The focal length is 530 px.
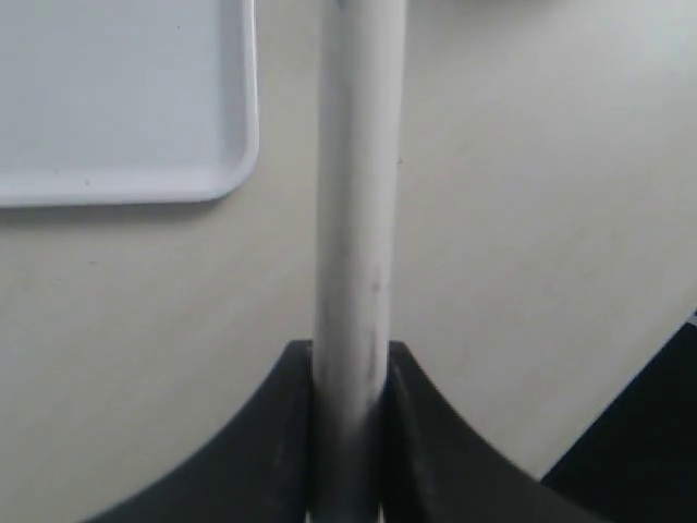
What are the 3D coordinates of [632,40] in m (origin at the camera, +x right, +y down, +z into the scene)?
(0.175, -0.120, 0.331)

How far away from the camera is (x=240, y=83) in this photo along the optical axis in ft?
0.955

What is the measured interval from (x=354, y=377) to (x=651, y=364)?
290mm

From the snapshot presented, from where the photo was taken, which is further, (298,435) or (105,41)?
(105,41)

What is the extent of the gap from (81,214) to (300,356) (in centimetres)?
21.9

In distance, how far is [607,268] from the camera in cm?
31.5

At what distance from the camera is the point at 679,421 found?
0.313 metres

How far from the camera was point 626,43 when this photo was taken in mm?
331

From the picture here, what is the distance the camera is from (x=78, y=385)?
0.890 ft

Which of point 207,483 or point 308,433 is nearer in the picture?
point 207,483

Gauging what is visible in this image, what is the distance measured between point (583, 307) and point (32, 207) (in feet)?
0.996

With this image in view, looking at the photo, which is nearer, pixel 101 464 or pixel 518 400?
pixel 101 464

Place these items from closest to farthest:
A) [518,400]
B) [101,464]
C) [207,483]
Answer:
[207,483], [101,464], [518,400]

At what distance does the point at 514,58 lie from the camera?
31.9 centimetres

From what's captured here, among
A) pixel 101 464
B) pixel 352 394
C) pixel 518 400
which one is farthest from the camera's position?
pixel 518 400

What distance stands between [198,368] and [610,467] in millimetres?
235

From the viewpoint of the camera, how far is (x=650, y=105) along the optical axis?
12.95 inches

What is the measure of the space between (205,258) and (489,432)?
18.2 centimetres

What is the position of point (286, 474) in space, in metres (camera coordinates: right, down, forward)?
(-0.008, 0.030, 0.069)

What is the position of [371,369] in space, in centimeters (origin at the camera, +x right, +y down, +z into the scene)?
(0.4, 2.2, 9.0)

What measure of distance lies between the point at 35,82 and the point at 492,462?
29.4 cm

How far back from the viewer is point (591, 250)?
0.315m

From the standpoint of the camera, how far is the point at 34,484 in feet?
0.869
